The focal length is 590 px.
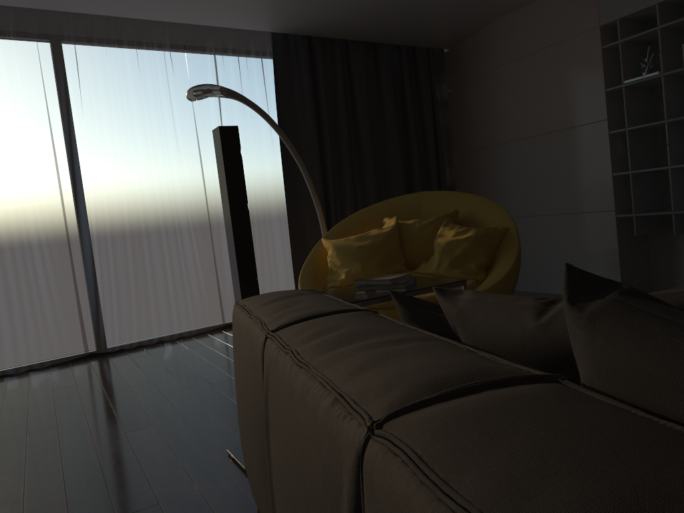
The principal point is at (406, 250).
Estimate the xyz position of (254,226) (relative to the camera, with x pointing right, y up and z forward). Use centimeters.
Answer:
(-139, 22, 538)

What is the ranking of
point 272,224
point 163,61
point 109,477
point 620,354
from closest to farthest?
point 620,354
point 109,477
point 163,61
point 272,224

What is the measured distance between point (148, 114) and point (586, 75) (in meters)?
3.58

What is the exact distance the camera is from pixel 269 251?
5.48 metres

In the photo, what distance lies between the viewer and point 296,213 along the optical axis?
5.28 metres

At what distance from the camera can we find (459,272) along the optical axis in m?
3.64

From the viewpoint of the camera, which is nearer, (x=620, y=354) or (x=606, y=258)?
(x=620, y=354)

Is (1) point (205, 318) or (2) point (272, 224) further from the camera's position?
(2) point (272, 224)

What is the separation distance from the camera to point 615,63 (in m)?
4.53

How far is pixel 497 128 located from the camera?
5539 mm

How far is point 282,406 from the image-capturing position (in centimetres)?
107

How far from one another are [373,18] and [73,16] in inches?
92.1

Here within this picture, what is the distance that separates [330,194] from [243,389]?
4.02m

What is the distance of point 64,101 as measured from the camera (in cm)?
450

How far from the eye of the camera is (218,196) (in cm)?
522

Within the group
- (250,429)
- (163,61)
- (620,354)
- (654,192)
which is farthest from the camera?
(163,61)

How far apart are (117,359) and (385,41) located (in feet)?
12.0

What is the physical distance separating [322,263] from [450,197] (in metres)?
1.05

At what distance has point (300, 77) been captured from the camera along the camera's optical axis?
209 inches

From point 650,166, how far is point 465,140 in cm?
213

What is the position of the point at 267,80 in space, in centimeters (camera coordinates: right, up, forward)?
(-131, 160, 554)

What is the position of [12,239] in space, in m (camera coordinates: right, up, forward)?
(-2.88, 0.08, 4.29)

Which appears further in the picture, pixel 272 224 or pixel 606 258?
pixel 272 224
